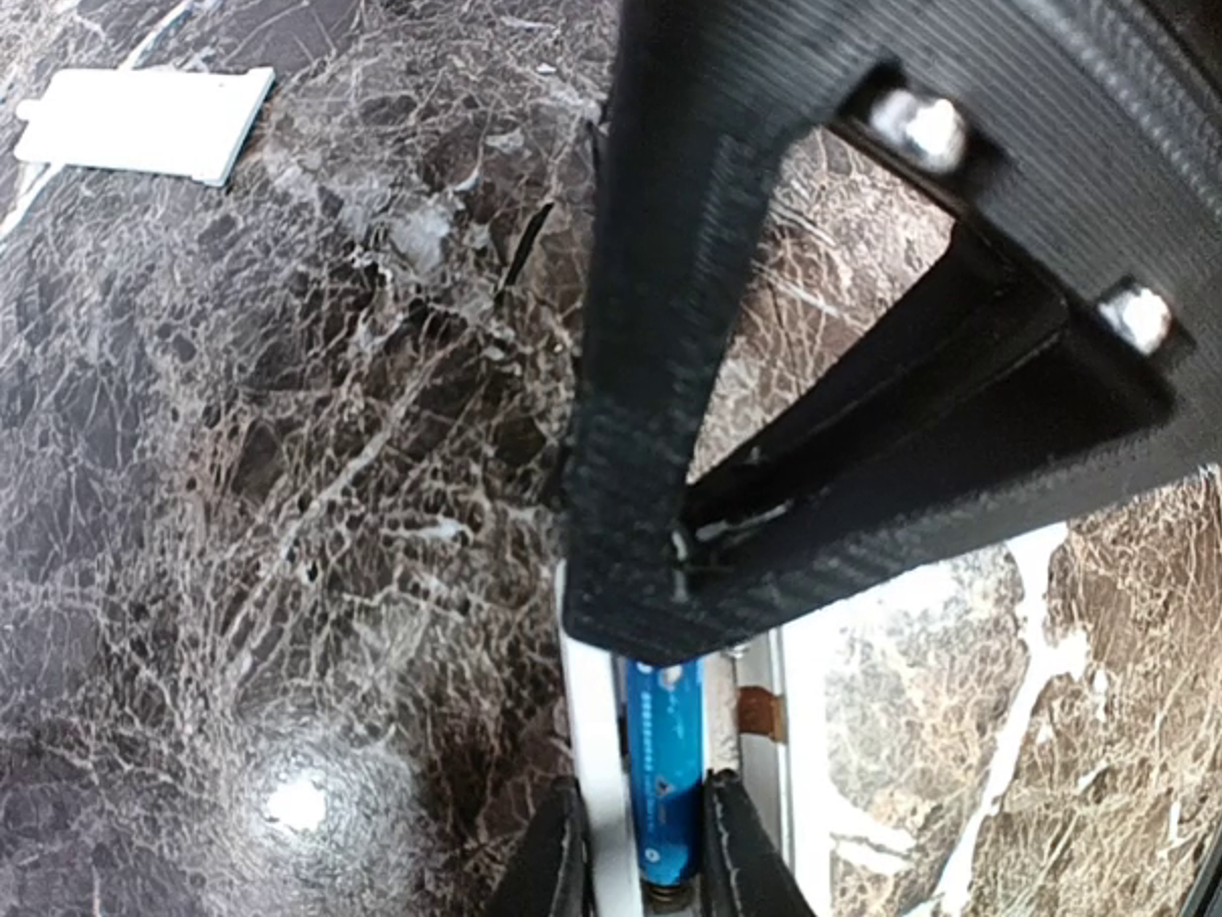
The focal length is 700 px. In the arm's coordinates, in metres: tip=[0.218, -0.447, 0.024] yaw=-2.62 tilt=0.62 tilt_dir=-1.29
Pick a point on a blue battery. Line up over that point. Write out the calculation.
Blue battery: at (662, 695)
Where the gripper would land: (646, 801)
Gap right in the image: about 0.001 m
Gap up in the image: about 0.019 m
Image right, in the arm's axes = (cos(yaw), sin(yaw)) = (cos(-2.62), sin(-2.62)) = (-0.867, -0.498)
Image up, in the arm's axes = (-sin(yaw), cos(yaw)) = (0.498, -0.867)
Move = gap right * image right + gap up * image up = 0.001 * (-0.867, -0.498) + 0.019 * (0.498, -0.867) = (0.009, -0.017) m
New position = tip + move = (0.218, -0.447) + (0.009, -0.017) = (0.227, -0.464) m
Length of the move = sqrt(0.009^2 + (-0.017)^2) = 0.019 m
Lined up to begin with (within 0.02 m)? 0.019 < 0.02, so yes
